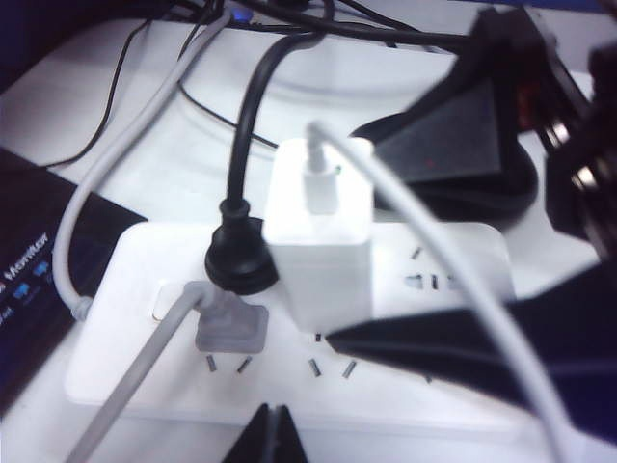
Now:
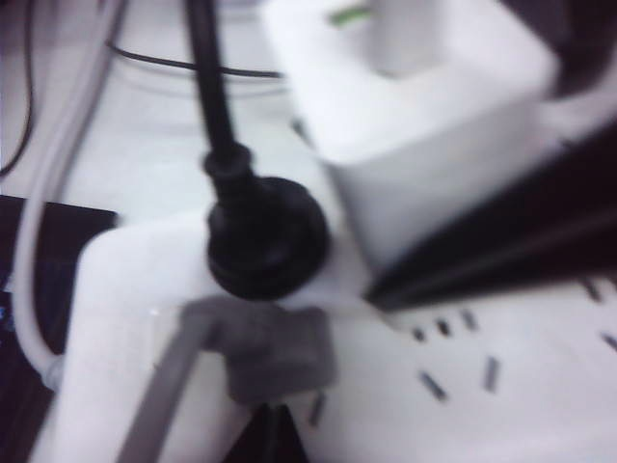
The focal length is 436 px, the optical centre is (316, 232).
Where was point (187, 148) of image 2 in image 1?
[211, 183]
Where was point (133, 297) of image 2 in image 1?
[143, 279]
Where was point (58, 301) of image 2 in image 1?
[88, 267]
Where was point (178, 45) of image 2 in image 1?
[229, 103]
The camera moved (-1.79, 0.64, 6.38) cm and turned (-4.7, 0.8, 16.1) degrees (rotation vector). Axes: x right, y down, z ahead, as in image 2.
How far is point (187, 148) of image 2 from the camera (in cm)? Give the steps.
In image 1: (211, 183)
Lens distortion: small
Corrected for the turn = (211, 183) rotated by (4.7, -0.8, -16.1) degrees = (189, 179)
Disparity in y = 179 - 148 = 31 px
Pixels from centre = 179 - 232 = -53 px
Depth = (focal length * move down - pixels from centre * move ahead) / disparity = (436 * 0.64 - (-53) * 6.38) / 31 = (279.04 - (-338.14)) / 31 = 617.18 / 31 = 19.9 cm
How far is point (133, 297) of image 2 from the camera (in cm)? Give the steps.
In image 1: (143, 279)
Lens distortion: small
Corrected for the turn = (143, 279) rotated by (4.7, -0.8, -16.1) degrees = (153, 290)
Disparity in x = 153 - 133 = 20 px
Pixels from centre = 153 - 316 = -163 px
Depth = (focal length * move right - pixels from centre * move ahead) / disparity = (436 * (-1.79) - (-163) * 6.38) / 20 = (-780.44 - (-1039.94)) / 20 = 259.5 / 20 = 13.0 cm
